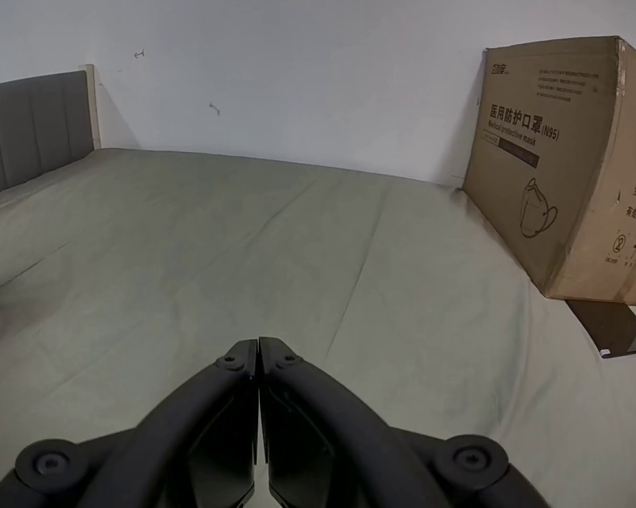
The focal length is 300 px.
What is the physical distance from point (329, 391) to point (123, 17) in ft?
4.437

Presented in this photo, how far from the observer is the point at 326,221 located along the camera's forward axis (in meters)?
0.628

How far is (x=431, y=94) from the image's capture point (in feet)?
2.757

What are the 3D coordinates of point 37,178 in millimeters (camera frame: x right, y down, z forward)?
(-940, -229, 663)

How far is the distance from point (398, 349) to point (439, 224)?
1.394 feet

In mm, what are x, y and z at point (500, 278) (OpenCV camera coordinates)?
(362, 58, 524)

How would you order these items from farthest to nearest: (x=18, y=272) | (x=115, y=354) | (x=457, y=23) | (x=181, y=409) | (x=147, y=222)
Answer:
(x=457, y=23), (x=147, y=222), (x=18, y=272), (x=115, y=354), (x=181, y=409)

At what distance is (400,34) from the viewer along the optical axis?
0.744 metres

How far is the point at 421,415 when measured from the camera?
11.29 inches

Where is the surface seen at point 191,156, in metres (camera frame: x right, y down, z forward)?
(-0.445, -0.342, 0.939)

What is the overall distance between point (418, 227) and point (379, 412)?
1.535ft

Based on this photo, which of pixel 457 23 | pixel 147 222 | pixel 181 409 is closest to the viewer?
pixel 181 409

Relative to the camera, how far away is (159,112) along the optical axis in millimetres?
930

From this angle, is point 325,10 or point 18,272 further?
point 325,10

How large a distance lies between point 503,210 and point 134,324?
845 mm

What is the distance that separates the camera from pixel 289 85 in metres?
0.863

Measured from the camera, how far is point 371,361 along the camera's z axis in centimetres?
34.4

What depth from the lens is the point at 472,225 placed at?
71.6 centimetres

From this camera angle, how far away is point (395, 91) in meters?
0.850

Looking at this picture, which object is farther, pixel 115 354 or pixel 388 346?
pixel 388 346

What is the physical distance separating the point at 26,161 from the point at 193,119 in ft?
2.142

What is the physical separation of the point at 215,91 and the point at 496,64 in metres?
0.955

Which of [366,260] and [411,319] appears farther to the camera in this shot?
[366,260]
